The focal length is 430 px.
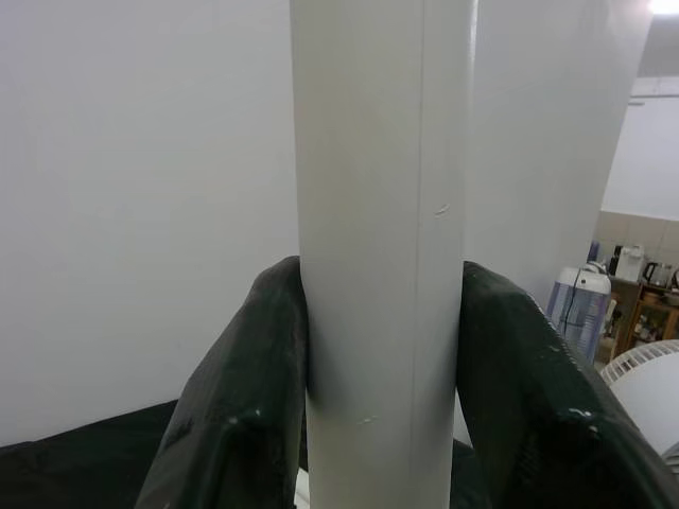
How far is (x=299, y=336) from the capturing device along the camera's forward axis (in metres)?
0.072

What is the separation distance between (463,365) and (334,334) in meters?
0.025

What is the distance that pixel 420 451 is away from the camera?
0.080 m

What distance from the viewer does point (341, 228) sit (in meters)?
0.073

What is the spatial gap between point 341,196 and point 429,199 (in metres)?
0.015

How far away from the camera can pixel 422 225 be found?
0.071 m

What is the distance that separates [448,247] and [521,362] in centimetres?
2.3

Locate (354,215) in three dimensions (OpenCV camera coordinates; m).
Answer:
(0.002, -0.006, 0.071)

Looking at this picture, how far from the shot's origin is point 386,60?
6.6cm

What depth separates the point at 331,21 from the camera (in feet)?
0.220

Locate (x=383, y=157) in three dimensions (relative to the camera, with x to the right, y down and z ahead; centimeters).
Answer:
(0.6, -1.6, 6.9)

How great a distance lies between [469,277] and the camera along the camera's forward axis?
0.269 ft

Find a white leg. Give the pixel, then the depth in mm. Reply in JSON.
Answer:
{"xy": [382, 211], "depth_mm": 70}

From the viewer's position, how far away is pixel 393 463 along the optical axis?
0.260 feet

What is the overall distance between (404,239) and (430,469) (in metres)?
0.045
